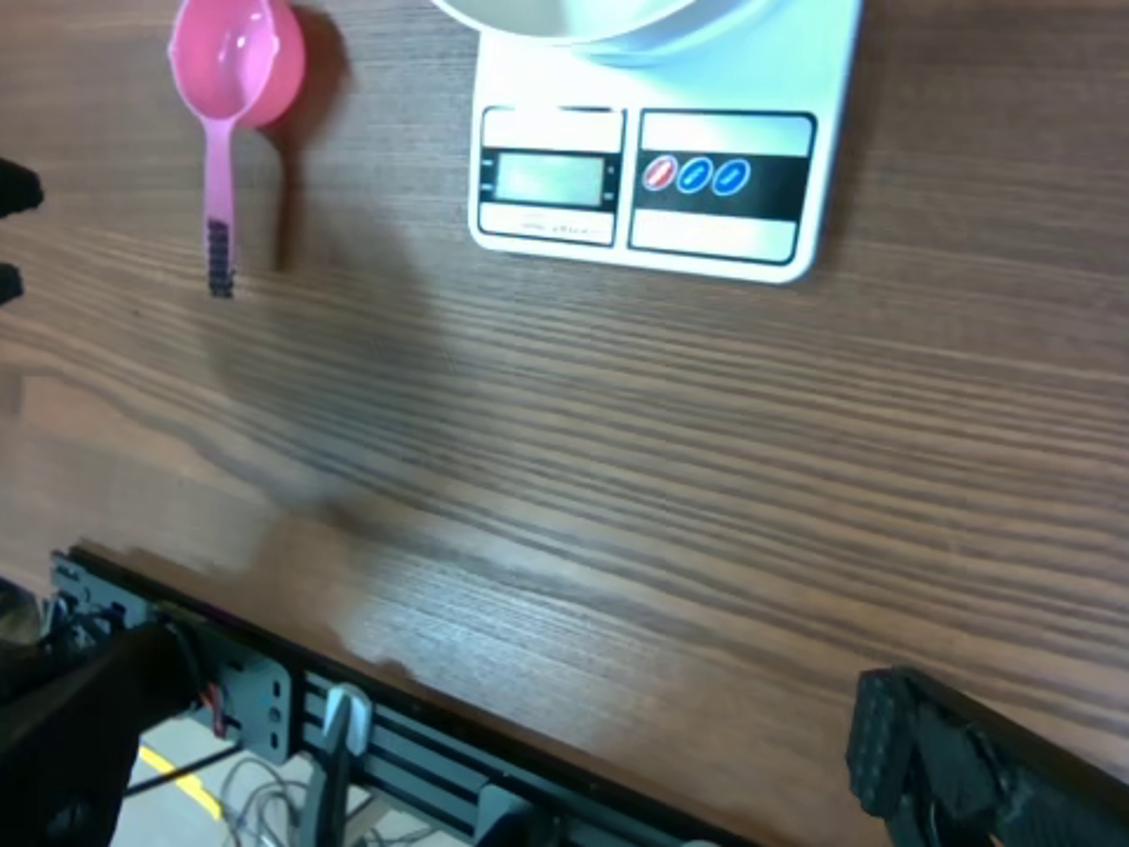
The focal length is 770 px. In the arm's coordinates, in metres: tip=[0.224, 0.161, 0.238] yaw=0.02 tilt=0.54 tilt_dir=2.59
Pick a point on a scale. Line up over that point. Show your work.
Scale: at (652, 165)
Where the gripper would land: (783, 433)
Gap right in the picture ≈ -0.053 m
Gap up in the picture ≈ 0.107 m
Picture right, in the arm's axes = (cos(yaw), sin(yaw)) = (cos(0.02), sin(0.02)) = (1.000, 0.020)
Picture up, in the arm's axes = (-sin(yaw), cos(yaw)) = (-0.020, 1.000)
Move = gap right × picture right + gap up × picture up = -0.053 × (1.000, 0.020) + 0.107 × (-0.020, 1.000) = (-0.055, 0.106) m
Goal = tip + move = (0.224, 0.161) + (-0.055, 0.106) = (0.169, 0.267) m
Distance to move = √((-0.055)² + 0.106²) = 0.119 m
Lined up before moving (within 0.02 m)? 0.119 ≥ 0.02, so no
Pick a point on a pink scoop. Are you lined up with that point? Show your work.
Pink scoop: at (236, 43)
Where the gripper would land: (783, 433)
Gap right in the picture ≈ -0.291 m
Gap up in the picture ≈ 0.193 m
Picture right, in the arm's axes = (cos(yaw), sin(yaw)) = (cos(0.02), sin(0.02)) = (1.000, 0.020)
Picture up, in the arm's axes = (-sin(yaw), cos(yaw)) = (-0.020, 1.000)
Move = gap right × picture right + gap up × picture up = -0.291 × (1.000, 0.020) + 0.193 × (-0.020, 1.000) = (-0.295, 0.187) m
Goal = tip + move = (0.224, 0.161) + (-0.295, 0.187) = (-0.071, 0.348) m
Distance to move = √((-0.295)² + 0.187²) = 0.349 m
Lined up (within 0.02 m)? 0.349 ≥ 0.02, so no
